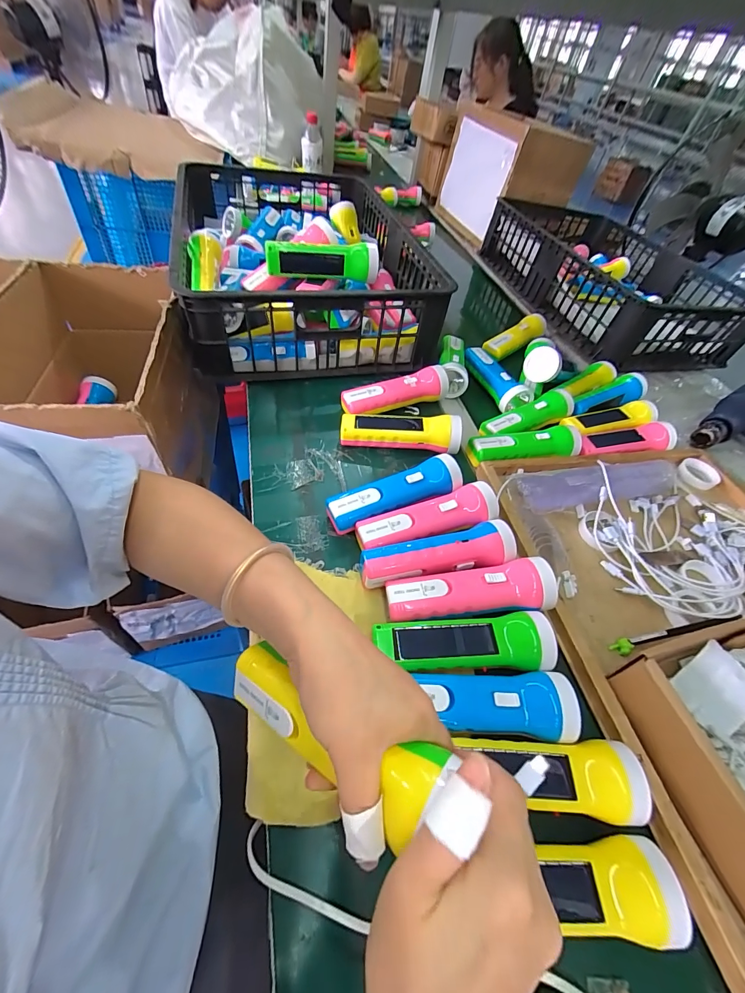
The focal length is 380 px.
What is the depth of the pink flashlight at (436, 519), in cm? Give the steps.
Edges: (357, 541), (496, 495)
Real size: about 16.7 cm
Size in pixels = sqrt((496 - 357)^2 + (541 - 495)^2) = 146 px
Distance from the camera = focal length * real size / size in pixels = 380 * 16.7 / 146 = 43.5 cm
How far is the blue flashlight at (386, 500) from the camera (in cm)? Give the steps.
Edges: (329, 520), (460, 468)
Real size: about 16.8 cm
Size in pixels = sqrt((460 - 329)^2 + (520 - 468)^2) = 141 px
Distance from the camera = focal length * real size / size in pixels = 380 * 16.8 / 141 = 45.3 cm
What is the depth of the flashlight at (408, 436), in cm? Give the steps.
Edges: (340, 426), (462, 435)
Real size: about 16.9 cm
Size in pixels = sqrt((462 - 340)^2 + (435 - 426)^2) = 122 px
Distance from the camera = focal length * real size / size in pixels = 380 * 16.9 / 122 = 52.6 cm
